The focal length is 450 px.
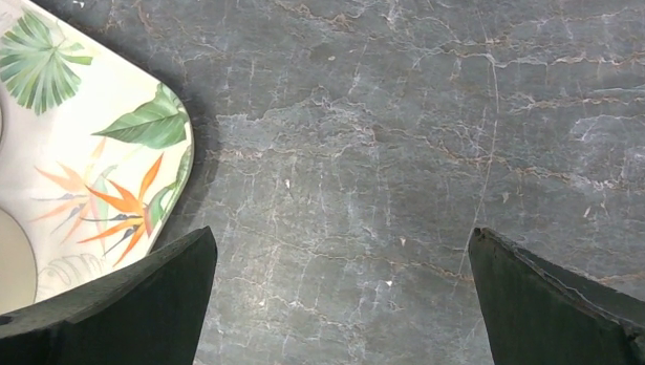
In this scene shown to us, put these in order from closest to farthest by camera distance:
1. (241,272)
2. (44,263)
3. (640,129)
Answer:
(640,129) → (241,272) → (44,263)

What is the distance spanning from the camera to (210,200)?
0.903 ft

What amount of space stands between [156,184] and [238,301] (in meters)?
0.087

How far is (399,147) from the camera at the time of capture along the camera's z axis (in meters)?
0.244

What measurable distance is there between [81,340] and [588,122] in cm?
23.0

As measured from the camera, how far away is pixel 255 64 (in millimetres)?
269

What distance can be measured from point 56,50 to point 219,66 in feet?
0.382

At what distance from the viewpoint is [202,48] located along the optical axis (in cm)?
27.9

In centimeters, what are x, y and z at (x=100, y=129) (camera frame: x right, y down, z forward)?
(-14.0, -3.3, 29.3)

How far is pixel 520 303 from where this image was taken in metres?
0.105

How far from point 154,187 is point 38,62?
12.0 cm

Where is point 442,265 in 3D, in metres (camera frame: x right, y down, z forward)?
(0.063, 0.044, 0.237)

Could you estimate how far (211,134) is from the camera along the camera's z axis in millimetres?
276

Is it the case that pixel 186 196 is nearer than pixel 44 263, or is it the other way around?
pixel 186 196

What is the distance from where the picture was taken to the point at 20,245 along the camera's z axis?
297 mm

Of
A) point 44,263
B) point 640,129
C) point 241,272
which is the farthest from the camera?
point 44,263

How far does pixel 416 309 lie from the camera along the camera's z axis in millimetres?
240

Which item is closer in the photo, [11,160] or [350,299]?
[350,299]

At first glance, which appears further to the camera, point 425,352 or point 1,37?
point 1,37

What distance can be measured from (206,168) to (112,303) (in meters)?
0.195

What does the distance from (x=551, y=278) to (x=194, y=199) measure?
223 mm

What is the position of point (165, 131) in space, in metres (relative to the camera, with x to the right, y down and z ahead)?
(-0.095, -0.031, 0.281)

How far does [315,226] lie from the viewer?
25.7cm
